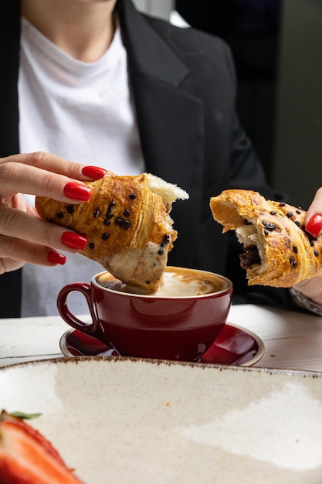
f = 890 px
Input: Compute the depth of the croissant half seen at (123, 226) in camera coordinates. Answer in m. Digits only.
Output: 0.641
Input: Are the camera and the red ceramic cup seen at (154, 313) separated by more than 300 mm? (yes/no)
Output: Yes.
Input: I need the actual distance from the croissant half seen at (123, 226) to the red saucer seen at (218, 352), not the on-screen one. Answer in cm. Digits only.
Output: 12.4
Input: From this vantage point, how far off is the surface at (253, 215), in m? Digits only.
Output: 0.655
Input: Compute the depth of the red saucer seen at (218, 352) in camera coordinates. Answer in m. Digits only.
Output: 0.678
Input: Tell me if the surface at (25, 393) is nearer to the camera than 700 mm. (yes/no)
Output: Yes.
